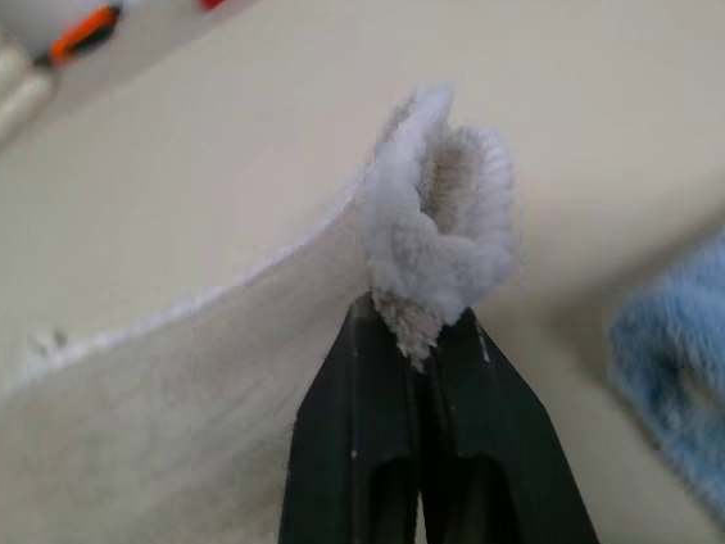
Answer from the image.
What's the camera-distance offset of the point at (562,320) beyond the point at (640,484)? 29 mm
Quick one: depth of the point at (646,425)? 109 mm
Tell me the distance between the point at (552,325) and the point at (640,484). 42 mm
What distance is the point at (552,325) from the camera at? 133 mm
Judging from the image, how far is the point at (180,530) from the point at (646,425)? 119 mm
